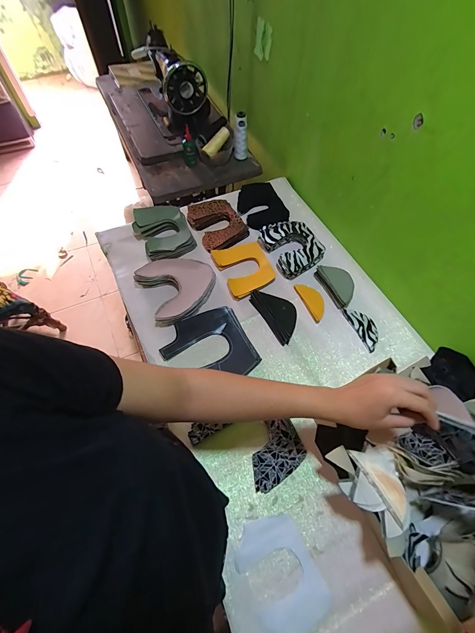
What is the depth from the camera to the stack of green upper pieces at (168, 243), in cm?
78.5
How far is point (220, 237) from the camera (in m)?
0.802
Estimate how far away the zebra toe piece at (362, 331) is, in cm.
67.7
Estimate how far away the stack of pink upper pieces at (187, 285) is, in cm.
69.5
